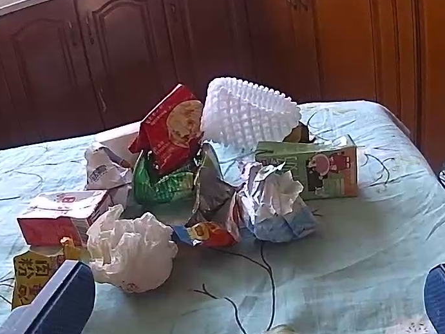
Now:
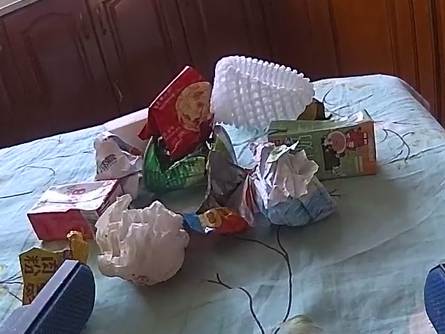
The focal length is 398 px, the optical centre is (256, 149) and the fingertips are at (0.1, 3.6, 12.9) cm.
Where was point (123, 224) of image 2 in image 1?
[115, 232]
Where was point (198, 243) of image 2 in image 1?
[186, 254]
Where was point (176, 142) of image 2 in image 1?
[166, 157]
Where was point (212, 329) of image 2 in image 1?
out of view
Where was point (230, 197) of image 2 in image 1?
[217, 212]
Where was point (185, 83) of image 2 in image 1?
[177, 100]
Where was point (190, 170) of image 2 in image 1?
[179, 185]
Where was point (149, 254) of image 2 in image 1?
[140, 263]
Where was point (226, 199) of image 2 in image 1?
[213, 214]
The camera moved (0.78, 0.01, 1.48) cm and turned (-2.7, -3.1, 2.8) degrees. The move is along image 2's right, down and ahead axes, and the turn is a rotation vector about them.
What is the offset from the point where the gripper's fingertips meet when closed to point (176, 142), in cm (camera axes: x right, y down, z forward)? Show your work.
Match in image 1: (166, 157)
Lens distortion: small
With the camera's turn undone = (166, 157) rotated by (2.7, 3.1, -2.8) degrees = (188, 142)
Parallax in x = 188 − 176 = 12 px
Pixels from centre = 188 − 256 = -68 px
Depth = (focal length × move right − pixels from centre × move ahead) / parallax = (398 × 0.78 − (-68) × 1.48) / 12 = (310.44 − (-100.64)) / 12 = 411.08 / 12 = 34.3 cm
Right of the camera = (x − centre x) × depth / focal length = (176 − 256) × 34.3 / 398 = -6.9 cm
Down from the camera = (y − centre y) × depth / focal length = (142 − 149) × 34.3 / 398 = -0.6 cm
From the fingertips = (right, down, depth) − fingertips = (-6.9, -0.6, 34.3) − (0.1, 3.6, 12.9) = (-7.0, -4.2, 21.4) cm
Between the fingers? no
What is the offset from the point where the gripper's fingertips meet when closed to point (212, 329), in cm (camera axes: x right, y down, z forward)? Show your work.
Match in image 1: out of view, so can't triangulate
Depth by eye ≈ 20.5 cm
Right of the camera ≈ -2.5 cm
Down from the camera ≈ 10.0 cm
From the fingertips = (right, down, depth) − fingertips = (-2.5, 10.0, 20.5) − (0.1, 3.6, 12.9) = (-2.6, 6.4, 7.6) cm
Between the fingers? no
